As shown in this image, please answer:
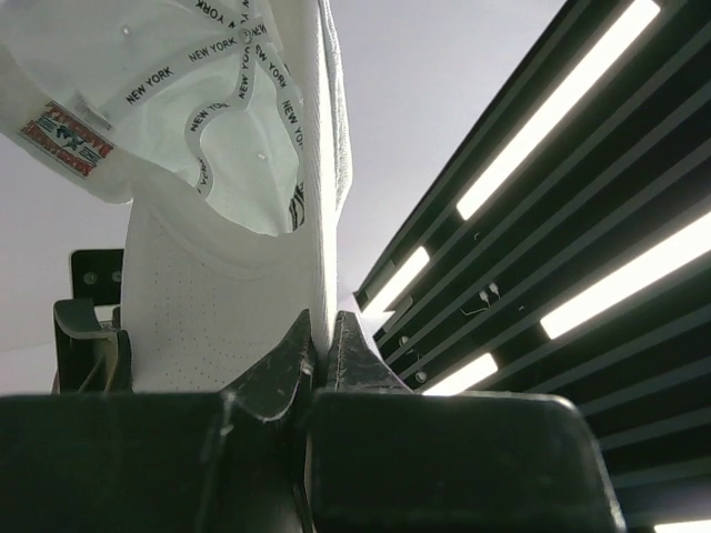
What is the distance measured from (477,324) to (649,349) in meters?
0.90

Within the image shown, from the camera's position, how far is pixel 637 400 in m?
1.80

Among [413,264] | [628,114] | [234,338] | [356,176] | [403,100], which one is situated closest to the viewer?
[234,338]

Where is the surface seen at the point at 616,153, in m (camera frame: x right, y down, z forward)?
(1.063, -0.463, 1.708)

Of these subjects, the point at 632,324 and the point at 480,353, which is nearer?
the point at 632,324

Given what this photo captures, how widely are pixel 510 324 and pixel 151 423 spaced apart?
2444 millimetres

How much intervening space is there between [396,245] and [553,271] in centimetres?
118.7

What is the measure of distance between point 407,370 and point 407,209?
2.33 metres

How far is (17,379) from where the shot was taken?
33.87 inches

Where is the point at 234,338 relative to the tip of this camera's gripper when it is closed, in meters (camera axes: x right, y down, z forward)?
(-0.049, 0.016, 0.061)

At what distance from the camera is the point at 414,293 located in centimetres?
294.7

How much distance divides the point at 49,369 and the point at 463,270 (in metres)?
2.09

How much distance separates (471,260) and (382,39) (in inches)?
77.94

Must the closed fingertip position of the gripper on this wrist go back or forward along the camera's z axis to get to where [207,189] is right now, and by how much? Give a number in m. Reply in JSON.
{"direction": "forward", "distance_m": 0.077}

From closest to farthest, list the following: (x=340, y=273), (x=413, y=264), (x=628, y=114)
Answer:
1. (x=340, y=273)
2. (x=628, y=114)
3. (x=413, y=264)

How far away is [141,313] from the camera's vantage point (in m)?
0.23

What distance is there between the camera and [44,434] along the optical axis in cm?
3.2

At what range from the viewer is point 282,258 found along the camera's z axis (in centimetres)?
20.7

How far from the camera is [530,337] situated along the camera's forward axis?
7.172 ft

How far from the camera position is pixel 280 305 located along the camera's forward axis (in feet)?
0.65

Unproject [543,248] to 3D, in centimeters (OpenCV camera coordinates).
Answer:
(92.8, -10.7, 205.1)

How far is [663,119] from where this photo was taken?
155.1 centimetres

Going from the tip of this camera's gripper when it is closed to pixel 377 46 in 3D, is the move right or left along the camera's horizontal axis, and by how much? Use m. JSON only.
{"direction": "right", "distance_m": 0.047}

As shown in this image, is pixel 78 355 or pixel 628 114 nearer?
pixel 78 355

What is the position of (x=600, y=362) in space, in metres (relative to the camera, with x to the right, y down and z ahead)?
(1.110, 0.402, 1.895)

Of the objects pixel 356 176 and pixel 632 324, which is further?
pixel 632 324

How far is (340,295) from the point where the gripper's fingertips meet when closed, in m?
1.10
